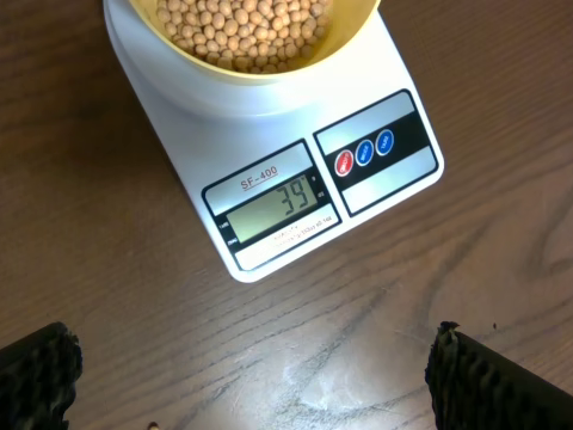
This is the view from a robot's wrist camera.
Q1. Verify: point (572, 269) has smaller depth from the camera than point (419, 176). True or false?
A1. False

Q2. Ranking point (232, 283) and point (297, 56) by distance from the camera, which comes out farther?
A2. Point (232, 283)

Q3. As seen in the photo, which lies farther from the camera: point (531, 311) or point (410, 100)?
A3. Point (531, 311)

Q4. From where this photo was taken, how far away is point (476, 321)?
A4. 27.1cm

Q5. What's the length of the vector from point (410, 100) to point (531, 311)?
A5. 17.0cm

